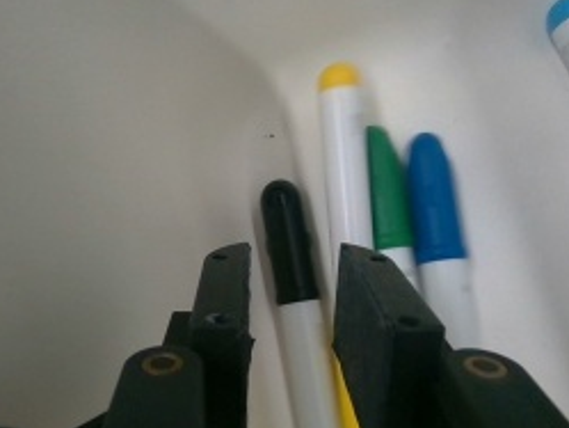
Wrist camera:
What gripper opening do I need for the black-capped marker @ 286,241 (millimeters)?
15 mm
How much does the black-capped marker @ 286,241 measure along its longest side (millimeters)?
46 mm
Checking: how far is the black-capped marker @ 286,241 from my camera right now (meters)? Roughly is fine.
0.18 m
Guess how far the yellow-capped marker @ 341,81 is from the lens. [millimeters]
191 mm
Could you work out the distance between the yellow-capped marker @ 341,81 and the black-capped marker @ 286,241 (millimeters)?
66 mm
